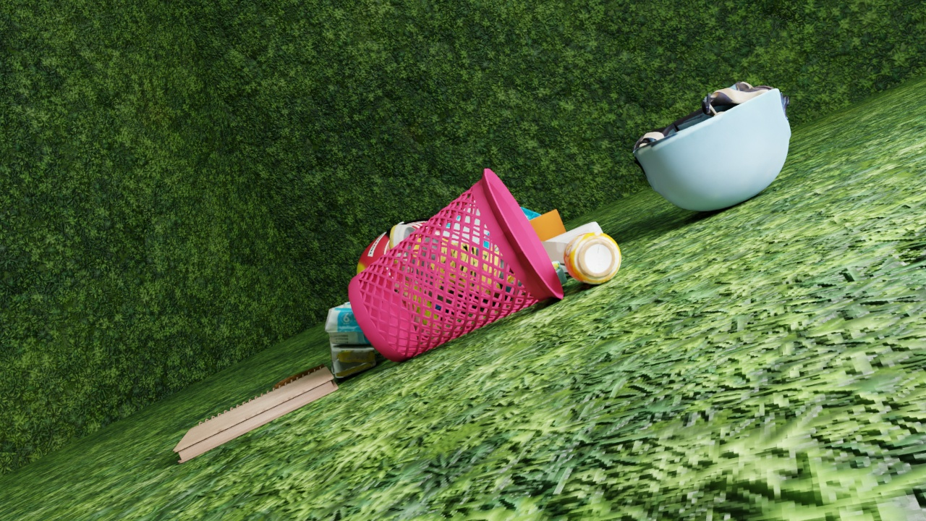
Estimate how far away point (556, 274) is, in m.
0.933
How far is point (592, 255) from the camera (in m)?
0.796
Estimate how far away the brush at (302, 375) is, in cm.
109.6
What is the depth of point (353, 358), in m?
0.996
